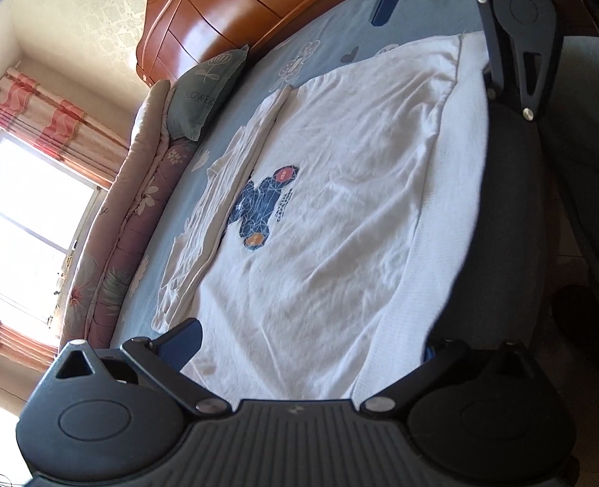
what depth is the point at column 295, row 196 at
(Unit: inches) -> approximately 11.0 in
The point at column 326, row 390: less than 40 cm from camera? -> yes
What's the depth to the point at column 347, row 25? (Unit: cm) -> approximately 43.1 cm
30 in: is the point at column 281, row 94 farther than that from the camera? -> no
